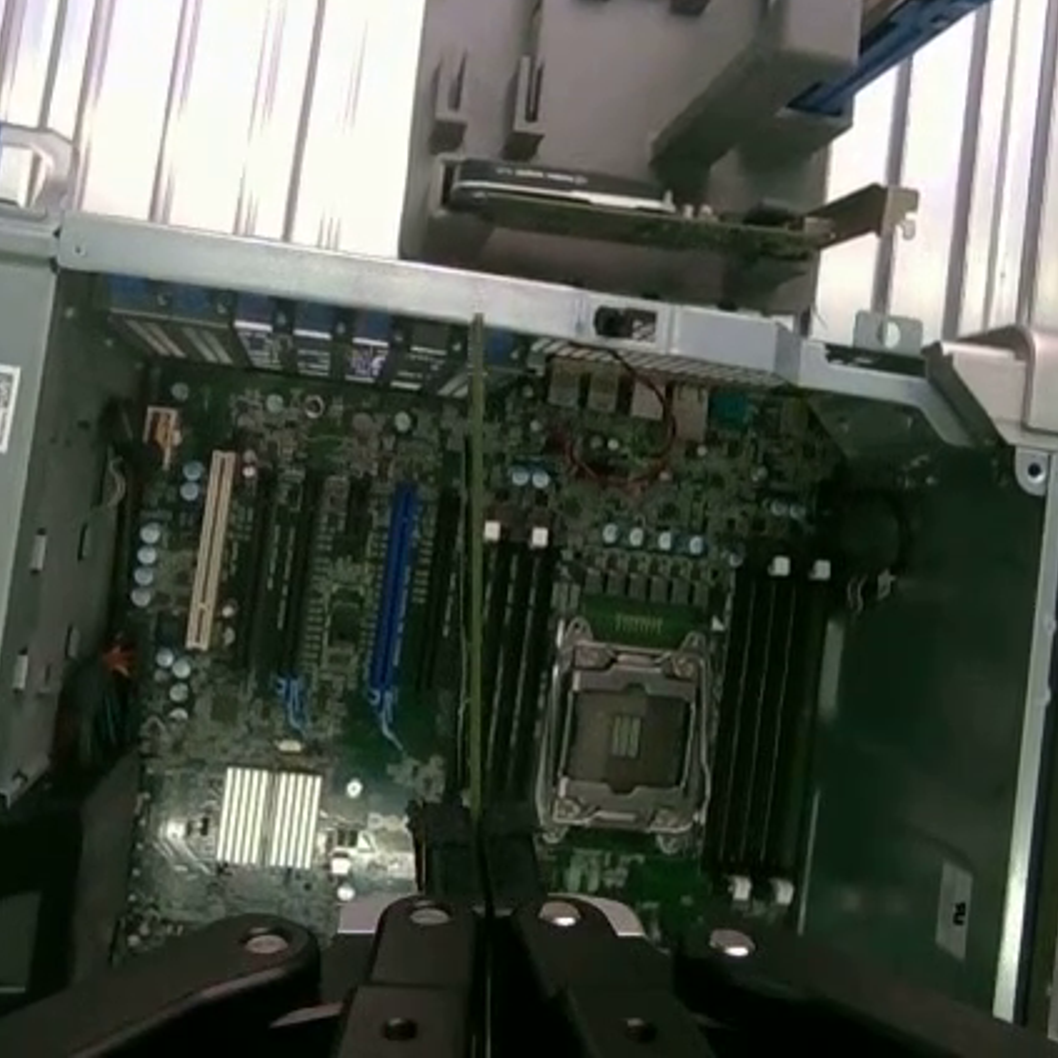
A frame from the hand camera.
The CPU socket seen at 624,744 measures 0.078m across.
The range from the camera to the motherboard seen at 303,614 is 0.441m.
